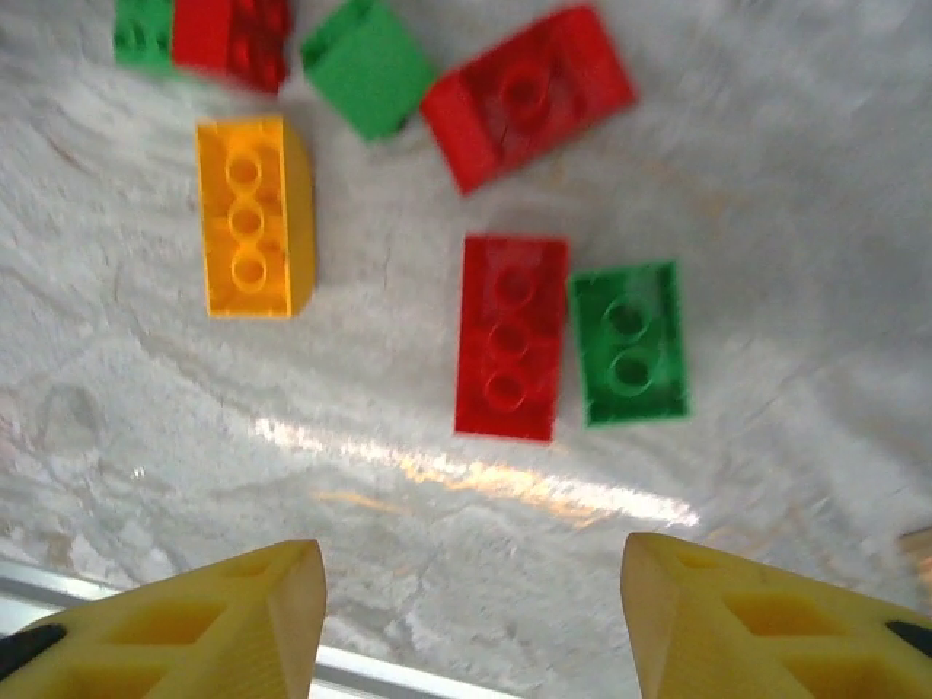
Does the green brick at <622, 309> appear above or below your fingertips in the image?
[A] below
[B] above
[B]
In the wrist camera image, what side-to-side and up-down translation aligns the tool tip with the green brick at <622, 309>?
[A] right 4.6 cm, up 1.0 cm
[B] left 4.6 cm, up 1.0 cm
[A]
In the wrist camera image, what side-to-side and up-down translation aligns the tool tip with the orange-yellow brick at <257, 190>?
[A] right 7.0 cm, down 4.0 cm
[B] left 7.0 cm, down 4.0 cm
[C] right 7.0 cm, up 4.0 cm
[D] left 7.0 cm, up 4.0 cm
[D]
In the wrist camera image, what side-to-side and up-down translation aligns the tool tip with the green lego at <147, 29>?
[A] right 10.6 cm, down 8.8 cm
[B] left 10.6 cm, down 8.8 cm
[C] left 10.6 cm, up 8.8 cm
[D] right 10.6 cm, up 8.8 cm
[C]
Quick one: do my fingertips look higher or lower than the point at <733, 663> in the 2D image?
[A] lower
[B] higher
[B]
